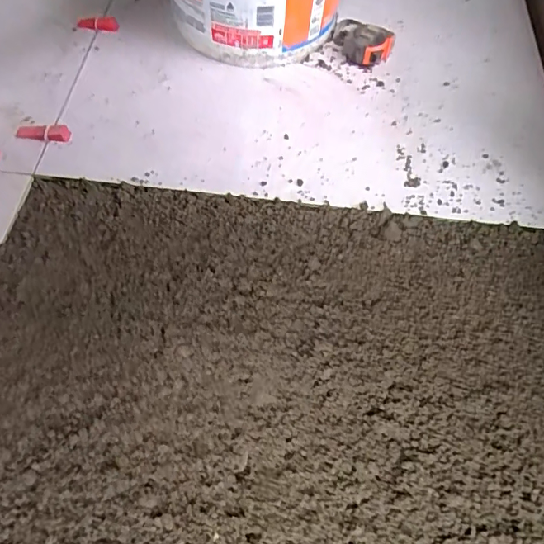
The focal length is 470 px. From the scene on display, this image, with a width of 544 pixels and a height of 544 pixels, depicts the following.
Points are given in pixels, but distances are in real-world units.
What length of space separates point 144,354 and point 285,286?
0.18 meters

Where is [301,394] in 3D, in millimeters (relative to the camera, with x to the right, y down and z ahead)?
(32, 132, 511)

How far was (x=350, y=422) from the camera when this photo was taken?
1.644 feet

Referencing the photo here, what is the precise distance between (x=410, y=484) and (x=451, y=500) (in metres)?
0.04

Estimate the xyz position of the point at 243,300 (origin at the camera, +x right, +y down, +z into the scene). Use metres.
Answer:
(-0.033, 0.034, 0.557)

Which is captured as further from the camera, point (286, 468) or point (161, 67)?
point (161, 67)

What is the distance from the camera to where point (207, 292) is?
0.56 metres

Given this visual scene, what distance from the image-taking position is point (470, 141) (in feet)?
2.29

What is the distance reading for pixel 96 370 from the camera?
0.52 m

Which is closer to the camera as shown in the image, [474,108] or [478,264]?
[478,264]

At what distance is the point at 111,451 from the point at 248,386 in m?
0.15

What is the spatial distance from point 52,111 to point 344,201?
43.8 centimetres

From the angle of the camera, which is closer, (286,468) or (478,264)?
(286,468)

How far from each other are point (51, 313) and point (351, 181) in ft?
1.36

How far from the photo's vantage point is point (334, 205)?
635mm

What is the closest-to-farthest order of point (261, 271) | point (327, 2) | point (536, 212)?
point (261, 271) → point (536, 212) → point (327, 2)

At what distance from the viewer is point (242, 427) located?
492 mm

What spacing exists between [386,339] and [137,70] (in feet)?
1.80

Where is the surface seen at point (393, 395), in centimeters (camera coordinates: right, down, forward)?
(13.1, 13.3, 51.1)

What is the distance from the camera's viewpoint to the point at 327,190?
644 mm

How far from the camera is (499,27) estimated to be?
86.8cm

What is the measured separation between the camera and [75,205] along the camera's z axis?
0.61m

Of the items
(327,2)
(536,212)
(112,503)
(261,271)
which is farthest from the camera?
(327,2)
